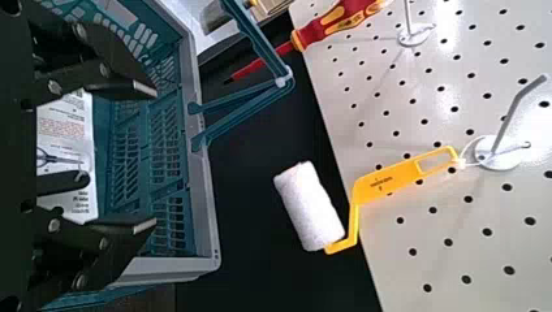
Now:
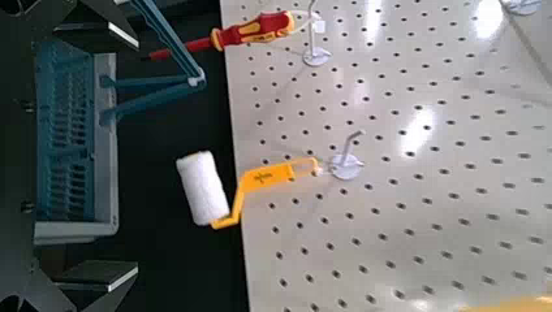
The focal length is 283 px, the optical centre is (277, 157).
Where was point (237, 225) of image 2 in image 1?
[358, 248]
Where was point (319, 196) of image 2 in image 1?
[469, 199]
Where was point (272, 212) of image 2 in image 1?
[403, 228]
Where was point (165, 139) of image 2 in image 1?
[257, 164]
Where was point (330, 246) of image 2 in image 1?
[508, 269]
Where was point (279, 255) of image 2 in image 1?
[427, 287]
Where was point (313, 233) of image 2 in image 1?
[473, 252]
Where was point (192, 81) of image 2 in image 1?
[279, 81]
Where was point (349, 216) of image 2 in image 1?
[527, 221]
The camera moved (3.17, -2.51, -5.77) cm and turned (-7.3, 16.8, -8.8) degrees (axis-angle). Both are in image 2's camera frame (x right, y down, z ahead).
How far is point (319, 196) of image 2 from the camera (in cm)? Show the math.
Match in image 1: (469, 199)
Lens distortion: small
Without the rotation = (469, 199) rotated by (7.3, -16.8, 8.8) degrees = (359, 178)
Shift in x = 359 - 319 = 40 px
Pixels from centre = 359 - 277 = 82 px
Depth = (focal length * move right - pixels from centre * move ahead) / shift = (283 * 3.17 - 82 * (-5.77)) / 40 = (897.11 - (-473.14)) / 40 = 1370.25 / 40 = 34.3 cm
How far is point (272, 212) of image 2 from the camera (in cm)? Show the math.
Match in image 1: (403, 228)
Lens distortion: small
Without the rotation = (403, 228) rotated by (7.3, -16.8, 8.8) degrees = (303, 197)
Shift in x = 303 - 272 = 31 px
Pixels from centre = 303 - 277 = 26 px
Depth = (focal length * move right - pixels from centre * move ahead) / shift = (283 * 3.17 - 26 * (-5.77)) / 31 = (897.11 - (-150.02)) / 31 = 1047.13 / 31 = 33.8 cm
